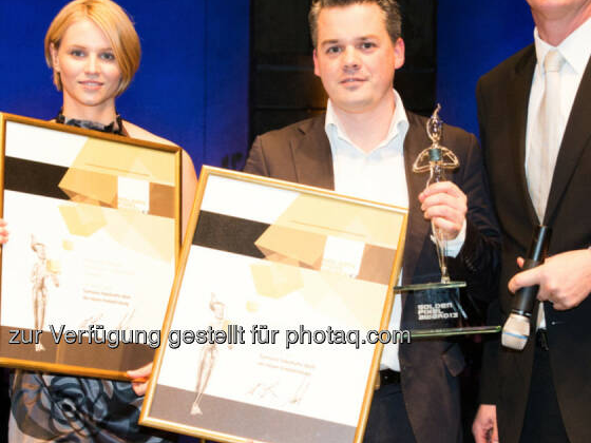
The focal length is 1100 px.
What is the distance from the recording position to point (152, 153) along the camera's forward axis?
8.66ft

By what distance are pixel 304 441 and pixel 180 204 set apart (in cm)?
71

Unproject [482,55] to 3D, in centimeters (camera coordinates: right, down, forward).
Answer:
(172, -153, 1031)

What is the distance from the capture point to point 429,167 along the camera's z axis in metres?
2.31

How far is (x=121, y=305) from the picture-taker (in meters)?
2.53

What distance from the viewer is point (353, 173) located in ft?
8.25

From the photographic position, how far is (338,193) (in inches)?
89.7

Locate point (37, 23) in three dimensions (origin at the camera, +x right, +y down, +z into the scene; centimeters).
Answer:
(-236, -182, 999)

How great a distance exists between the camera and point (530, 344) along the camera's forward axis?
233 centimetres

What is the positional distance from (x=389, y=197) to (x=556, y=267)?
0.46 metres

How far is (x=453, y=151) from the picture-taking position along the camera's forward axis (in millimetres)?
2485

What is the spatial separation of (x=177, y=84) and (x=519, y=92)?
7.80 metres

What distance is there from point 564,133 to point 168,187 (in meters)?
0.92

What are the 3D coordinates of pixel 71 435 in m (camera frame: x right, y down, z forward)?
(-0.55, 0.53, 2.67)

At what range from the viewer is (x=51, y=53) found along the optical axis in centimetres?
288

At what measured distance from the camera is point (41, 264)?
249 centimetres

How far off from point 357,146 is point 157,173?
0.49 meters

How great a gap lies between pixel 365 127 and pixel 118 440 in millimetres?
992
